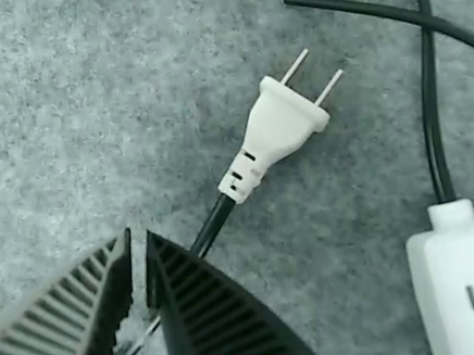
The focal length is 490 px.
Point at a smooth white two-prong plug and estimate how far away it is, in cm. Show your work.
Location: (284, 119)
Edge pixels: (249, 117), (305, 139)
Apparent span = sqrt((305 - 249)^2 + (139 - 117)^2) = 60 px
Actual span: about 1.9 cm
Depth = focal length * actual span / apparent span = 490 * 1.9 / 60 = 15.5 cm
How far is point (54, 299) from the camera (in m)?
0.098
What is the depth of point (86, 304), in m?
0.097
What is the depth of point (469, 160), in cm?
15.5
